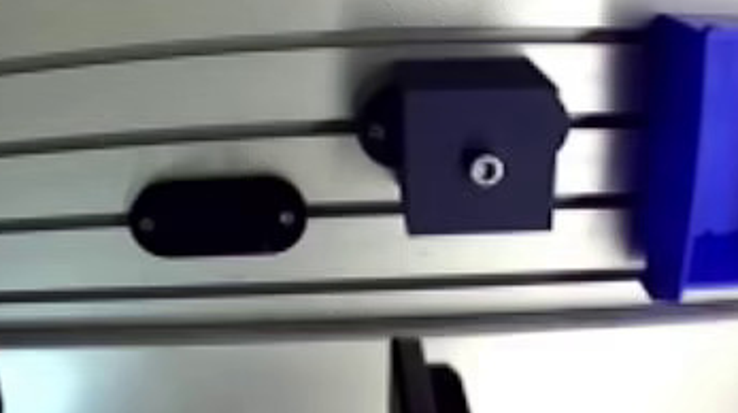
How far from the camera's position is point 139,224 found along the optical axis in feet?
1.510

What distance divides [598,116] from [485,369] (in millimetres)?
173

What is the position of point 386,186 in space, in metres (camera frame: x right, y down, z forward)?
(0.010, -0.012, 0.470)

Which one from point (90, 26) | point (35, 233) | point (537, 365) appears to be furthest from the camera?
point (537, 365)

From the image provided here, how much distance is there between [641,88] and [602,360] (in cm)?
17.7

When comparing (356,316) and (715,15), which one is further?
(356,316)

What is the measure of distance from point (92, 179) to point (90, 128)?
32mm

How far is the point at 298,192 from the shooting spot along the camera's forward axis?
46.6 centimetres

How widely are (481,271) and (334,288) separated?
0.295 feet

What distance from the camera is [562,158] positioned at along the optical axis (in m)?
0.467

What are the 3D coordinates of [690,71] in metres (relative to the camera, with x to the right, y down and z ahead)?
(0.164, -0.070, 0.390)

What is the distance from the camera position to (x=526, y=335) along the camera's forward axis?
498 mm

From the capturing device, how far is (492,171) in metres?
0.389

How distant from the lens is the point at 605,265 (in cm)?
49.5

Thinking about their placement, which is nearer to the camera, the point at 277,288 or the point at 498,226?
the point at 498,226

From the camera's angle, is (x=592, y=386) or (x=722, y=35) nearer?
(x=722, y=35)

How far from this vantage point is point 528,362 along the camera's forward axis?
50.6 centimetres

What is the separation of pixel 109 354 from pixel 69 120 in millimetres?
151

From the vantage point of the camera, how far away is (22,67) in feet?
1.438

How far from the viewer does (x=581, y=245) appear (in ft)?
1.604

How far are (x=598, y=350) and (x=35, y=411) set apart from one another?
0.378 metres

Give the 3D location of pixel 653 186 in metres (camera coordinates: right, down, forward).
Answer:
(0.166, -0.013, 0.455)

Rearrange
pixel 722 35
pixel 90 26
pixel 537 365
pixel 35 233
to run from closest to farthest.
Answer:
1. pixel 722 35
2. pixel 90 26
3. pixel 35 233
4. pixel 537 365
